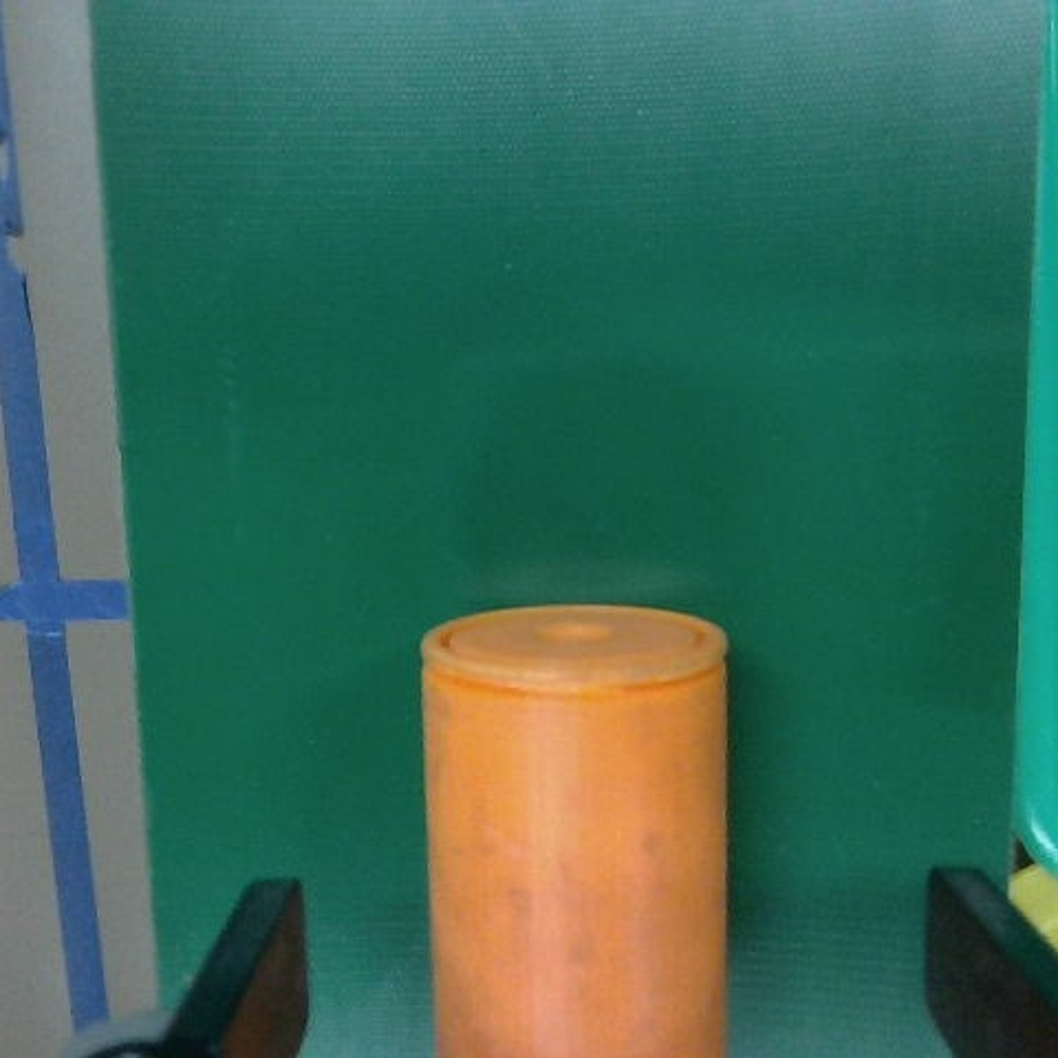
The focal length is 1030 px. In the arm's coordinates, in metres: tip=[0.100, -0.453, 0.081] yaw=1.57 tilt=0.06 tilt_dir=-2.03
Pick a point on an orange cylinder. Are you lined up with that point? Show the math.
Orange cylinder: pixel (576, 717)
Spot straight below the gripper: (608, 898)
Offset right in the picture ~ -0.004 m
Offset up in the picture ~ 0.036 m
Picture right, in the arm's axes = (cos(yaw), sin(yaw)) = (cos(1.57), sin(1.57)) = (0.001, 1.000)
Picture up, in the arm's axes = (-sin(yaw), cos(yaw)) = (-1.000, 0.001)
Move = offset right * picture right + offset up * picture up = -0.004 * (0.001, 1.000) + 0.036 * (-1.000, 0.001) = (-0.036, -0.004) m
Goal = tip + move = (0.100, -0.453) + (-0.036, -0.004) = (0.064, -0.457) m
Length of the move = sqrt((-0.036)**2 + (-0.004)**2) = 0.036 m
Lined up (within 0.02 m)? 0.036 >= 0.02, so no
